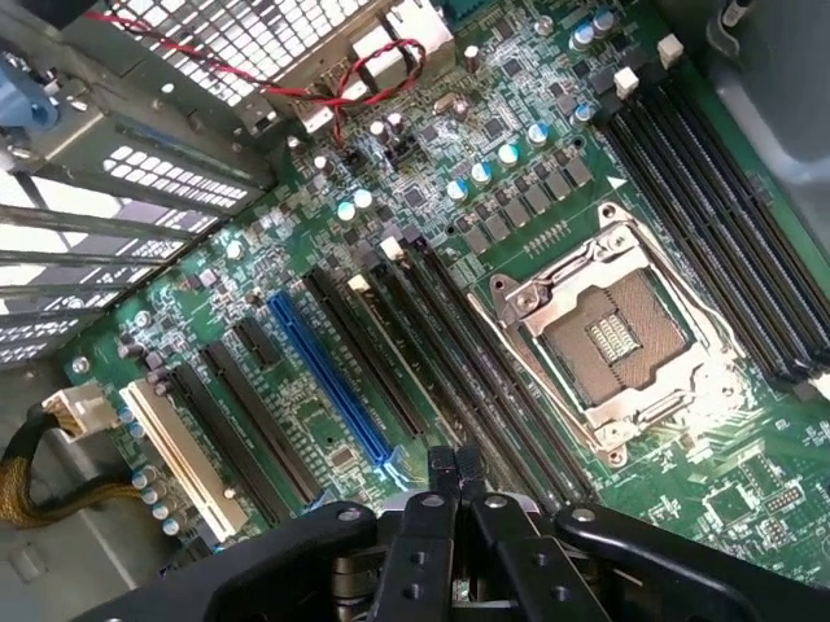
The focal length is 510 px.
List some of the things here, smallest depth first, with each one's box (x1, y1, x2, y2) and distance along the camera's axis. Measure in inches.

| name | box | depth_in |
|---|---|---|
| green motherboard | [61, 0, 830, 584] | 8.8 |
| blue plastic part | [267, 292, 392, 466] | 9.0 |

